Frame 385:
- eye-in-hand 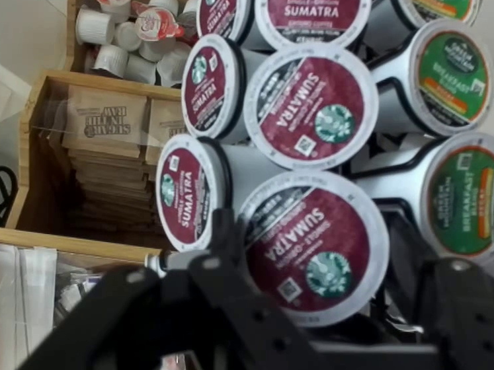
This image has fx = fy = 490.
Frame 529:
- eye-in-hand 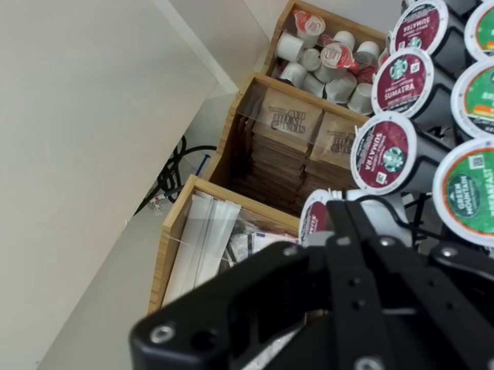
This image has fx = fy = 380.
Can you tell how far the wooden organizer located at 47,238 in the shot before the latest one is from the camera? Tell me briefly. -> About 31.1 centimeters from the camera.
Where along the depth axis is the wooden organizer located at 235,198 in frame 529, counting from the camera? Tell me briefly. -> It's about 33.7 centimeters away.
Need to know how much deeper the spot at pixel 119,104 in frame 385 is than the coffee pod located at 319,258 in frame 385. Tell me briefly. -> About 23.6 centimeters further away.
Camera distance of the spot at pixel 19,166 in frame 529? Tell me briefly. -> Around 32.9 centimeters.
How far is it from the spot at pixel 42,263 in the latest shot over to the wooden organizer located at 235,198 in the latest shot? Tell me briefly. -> That's roughly 17.7 centimeters.
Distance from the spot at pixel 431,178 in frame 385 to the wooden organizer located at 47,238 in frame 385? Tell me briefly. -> roughly 24.6 centimeters
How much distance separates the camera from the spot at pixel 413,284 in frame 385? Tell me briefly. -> Roughly 14.2 centimeters.
